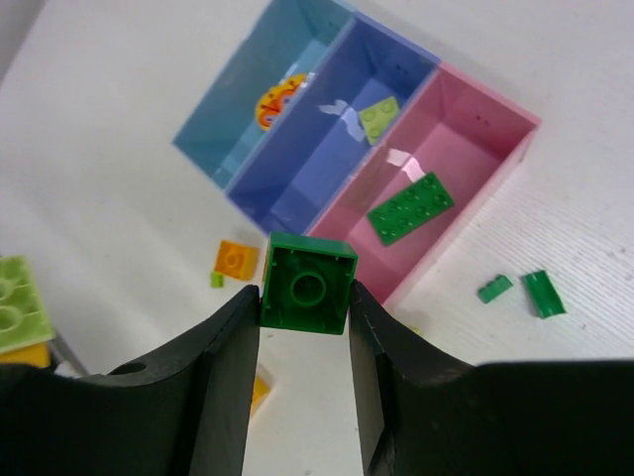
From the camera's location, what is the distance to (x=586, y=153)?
0.281m

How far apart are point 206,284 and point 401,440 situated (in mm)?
351

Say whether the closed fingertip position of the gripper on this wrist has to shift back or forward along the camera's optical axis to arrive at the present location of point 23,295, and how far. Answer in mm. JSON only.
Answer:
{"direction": "forward", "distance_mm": 36}

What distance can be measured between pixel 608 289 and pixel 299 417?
0.854ft

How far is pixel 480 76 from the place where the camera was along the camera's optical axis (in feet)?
1.027

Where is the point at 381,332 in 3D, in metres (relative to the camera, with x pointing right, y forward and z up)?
(0.015, 0.094, -0.022)

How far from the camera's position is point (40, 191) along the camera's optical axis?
49.5 cm

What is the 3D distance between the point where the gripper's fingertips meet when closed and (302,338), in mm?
211

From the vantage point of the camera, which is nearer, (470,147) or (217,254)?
(470,147)

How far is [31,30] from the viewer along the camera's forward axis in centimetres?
53.5

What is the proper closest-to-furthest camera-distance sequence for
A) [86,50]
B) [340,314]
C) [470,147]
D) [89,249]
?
1. [340,314]
2. [470,147]
3. [89,249]
4. [86,50]

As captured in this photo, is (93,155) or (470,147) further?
(93,155)

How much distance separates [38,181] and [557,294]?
1.917 ft

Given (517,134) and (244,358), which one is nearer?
(244,358)

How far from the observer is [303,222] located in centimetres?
35.3

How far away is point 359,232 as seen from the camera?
13.17 inches

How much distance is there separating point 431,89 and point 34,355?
278 mm

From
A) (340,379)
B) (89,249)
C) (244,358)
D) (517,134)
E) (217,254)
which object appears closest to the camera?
(244,358)

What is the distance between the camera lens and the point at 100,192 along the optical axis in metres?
0.455

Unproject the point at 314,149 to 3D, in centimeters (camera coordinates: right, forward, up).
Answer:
(-0.4, 35.4, 8.3)

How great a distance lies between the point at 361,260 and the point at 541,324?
0.468 feet

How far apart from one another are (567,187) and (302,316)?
0.244 metres

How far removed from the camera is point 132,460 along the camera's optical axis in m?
0.052

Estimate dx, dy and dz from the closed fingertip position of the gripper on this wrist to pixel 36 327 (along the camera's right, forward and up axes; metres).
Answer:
(-0.126, 0.031, -0.021)

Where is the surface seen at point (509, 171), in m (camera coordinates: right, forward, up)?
(0.139, 0.283, 0.051)

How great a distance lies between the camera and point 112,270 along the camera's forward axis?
437 mm

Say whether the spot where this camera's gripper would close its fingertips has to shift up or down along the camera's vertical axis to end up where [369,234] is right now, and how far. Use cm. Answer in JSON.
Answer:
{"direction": "up", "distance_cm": 2.5}
